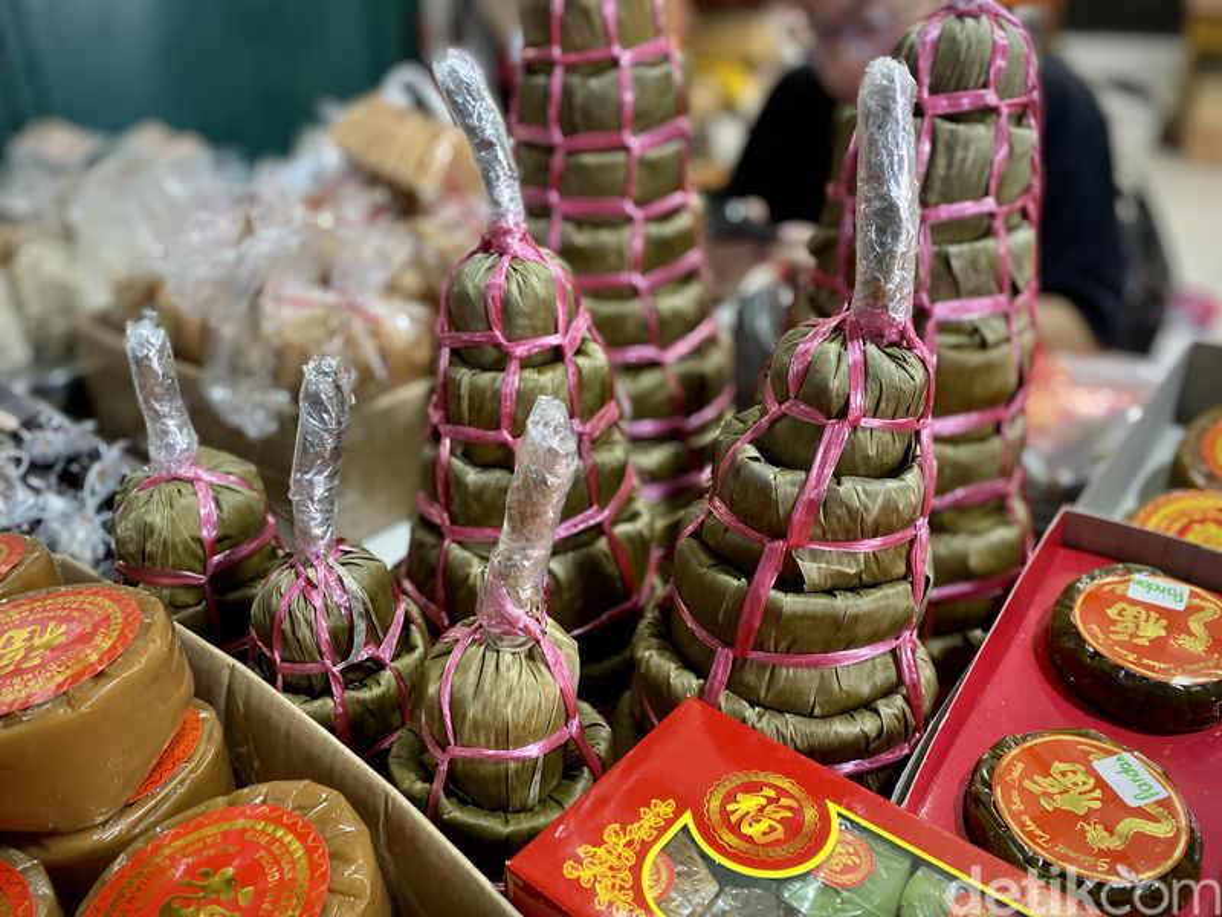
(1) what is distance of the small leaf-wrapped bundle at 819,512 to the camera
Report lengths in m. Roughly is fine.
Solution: About 0.78 m.
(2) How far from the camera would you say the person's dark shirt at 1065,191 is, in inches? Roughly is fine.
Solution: About 64 in.
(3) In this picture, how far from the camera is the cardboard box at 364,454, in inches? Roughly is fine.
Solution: About 49 in.
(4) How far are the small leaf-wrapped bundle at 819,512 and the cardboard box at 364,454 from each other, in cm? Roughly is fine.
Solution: About 57 cm.
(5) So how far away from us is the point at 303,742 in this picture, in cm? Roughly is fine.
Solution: About 81 cm.
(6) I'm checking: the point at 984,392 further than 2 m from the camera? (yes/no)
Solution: No.
